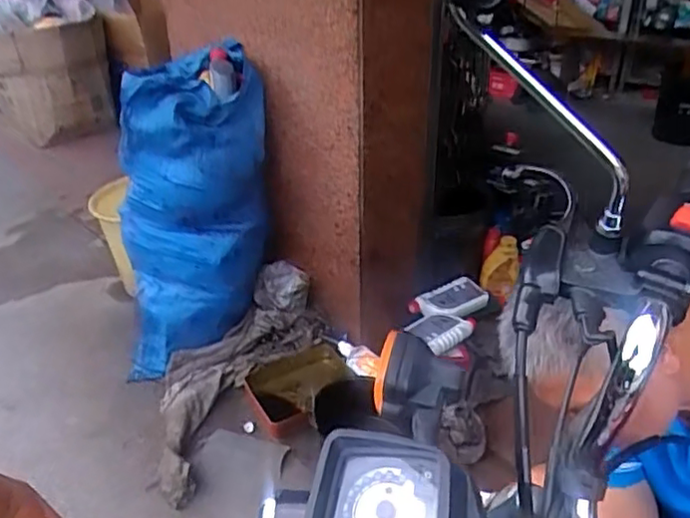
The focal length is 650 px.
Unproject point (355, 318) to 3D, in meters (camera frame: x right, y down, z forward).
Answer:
(0.030, 0.169, 1.841)

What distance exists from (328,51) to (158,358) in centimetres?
94.1

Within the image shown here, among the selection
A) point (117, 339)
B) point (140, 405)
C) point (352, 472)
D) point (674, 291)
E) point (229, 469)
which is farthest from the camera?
point (117, 339)

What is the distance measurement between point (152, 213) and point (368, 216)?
54.0 cm

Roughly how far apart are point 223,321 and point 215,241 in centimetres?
33.4

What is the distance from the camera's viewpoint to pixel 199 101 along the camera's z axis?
152.0 centimetres

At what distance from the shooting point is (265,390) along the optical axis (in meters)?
1.759

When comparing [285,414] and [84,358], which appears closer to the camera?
[285,414]

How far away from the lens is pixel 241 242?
1.637 m

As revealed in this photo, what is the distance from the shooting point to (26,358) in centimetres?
189.1

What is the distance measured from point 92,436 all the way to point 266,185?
823 mm

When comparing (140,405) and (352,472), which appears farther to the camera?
(140,405)

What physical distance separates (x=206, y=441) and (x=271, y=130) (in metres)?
0.823

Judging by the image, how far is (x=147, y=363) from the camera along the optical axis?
70.30 inches

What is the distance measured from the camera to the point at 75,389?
181.7 cm

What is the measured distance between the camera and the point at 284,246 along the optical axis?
188.4cm

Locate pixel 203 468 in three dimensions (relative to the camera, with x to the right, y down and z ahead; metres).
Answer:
(-0.339, 0.505, 1.555)

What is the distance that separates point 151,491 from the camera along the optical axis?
1.552m

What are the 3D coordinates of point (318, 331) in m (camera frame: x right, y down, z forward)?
(-0.075, 0.205, 1.832)

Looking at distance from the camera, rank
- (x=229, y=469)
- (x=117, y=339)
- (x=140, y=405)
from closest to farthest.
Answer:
(x=229, y=469) < (x=140, y=405) < (x=117, y=339)

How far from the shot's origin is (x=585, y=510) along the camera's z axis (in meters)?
0.421

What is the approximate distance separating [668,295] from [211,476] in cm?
135.4
